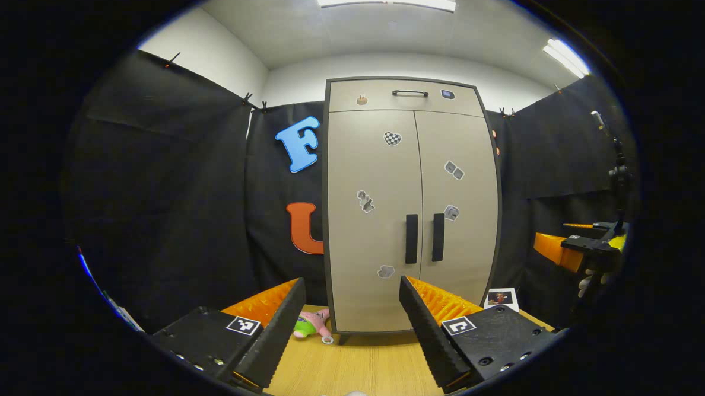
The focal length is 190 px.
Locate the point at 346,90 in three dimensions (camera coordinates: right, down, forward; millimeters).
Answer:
(-19, -369, 492)

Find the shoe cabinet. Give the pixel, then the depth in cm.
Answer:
(412,207), 46.8 cm

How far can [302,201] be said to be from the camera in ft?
3.07

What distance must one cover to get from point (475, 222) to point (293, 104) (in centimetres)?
113.1

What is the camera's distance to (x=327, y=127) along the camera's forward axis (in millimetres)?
488

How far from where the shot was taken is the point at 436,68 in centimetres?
118.4

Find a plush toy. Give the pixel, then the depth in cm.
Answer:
[313, 325], 60.2 cm

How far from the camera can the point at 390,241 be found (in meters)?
0.47

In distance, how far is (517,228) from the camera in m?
0.69

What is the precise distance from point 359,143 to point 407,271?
411mm

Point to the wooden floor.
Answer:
[365,370]

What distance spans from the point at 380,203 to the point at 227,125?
3.007 feet

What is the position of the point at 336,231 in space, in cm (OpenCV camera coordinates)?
(-4.0, 9.7, 47.5)

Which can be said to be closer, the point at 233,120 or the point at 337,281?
the point at 337,281

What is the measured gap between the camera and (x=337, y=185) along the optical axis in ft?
1.57

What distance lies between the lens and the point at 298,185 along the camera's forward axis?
3.088 ft

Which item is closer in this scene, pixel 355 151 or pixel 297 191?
pixel 355 151

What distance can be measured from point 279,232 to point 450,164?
0.85 meters

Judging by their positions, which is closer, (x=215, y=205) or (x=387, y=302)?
(x=387, y=302)

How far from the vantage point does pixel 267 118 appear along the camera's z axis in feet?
3.17
